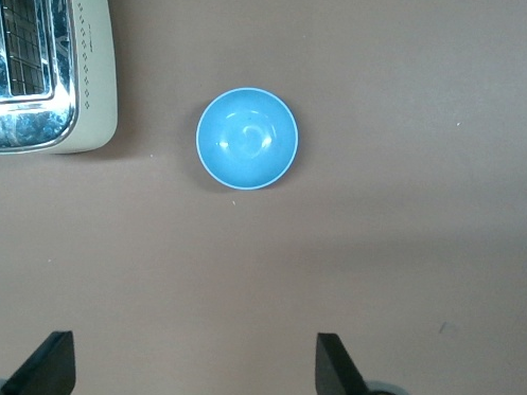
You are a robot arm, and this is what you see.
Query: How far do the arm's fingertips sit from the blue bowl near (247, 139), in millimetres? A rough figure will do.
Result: Around 446mm
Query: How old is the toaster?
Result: Can't tell from the photo.
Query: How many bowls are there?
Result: There is one bowl.
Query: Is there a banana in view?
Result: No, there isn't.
